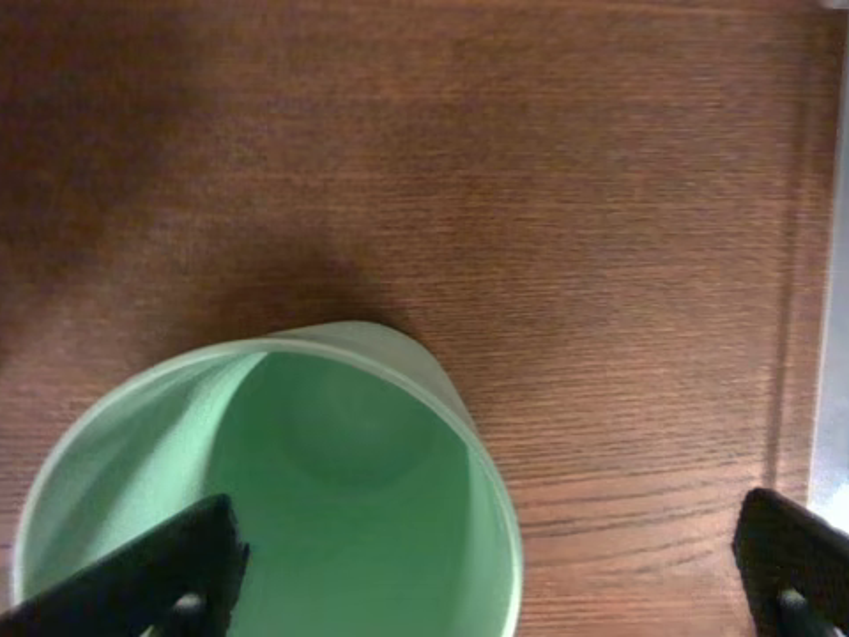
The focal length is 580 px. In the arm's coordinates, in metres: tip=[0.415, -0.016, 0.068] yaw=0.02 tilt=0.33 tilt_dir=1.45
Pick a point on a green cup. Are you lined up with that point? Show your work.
Green cup: pixel (306, 422)
Spot straight below the gripper: (489, 523)
Error right in the image ≈ -0.051 m
Error up in the image ≈ -0.006 m (measured parallel to the ground, though from here the point appears above the landing spot)
Image right, in the arm's axes = (cos(yaw), sin(yaw)) = (cos(0.02), sin(0.02)) = (1.000, 0.020)
Image up, in the arm's axes = (-sin(yaw), cos(yaw)) = (-0.020, 1.000)
Move = error right × image right + error up × image up = -0.051 × (1.000, 0.020) + (-0.006) × (-0.020, 1.000) = (-0.051, -0.007) m
Goal = tip + move = (0.415, -0.016) + (-0.051, -0.007) = (0.364, -0.023) m
Distance to move = √((-0.051)² + (-0.007)²) = 0.051 m
Lined up (within 0.02 m)? 0.051 ≥ 0.02, so no
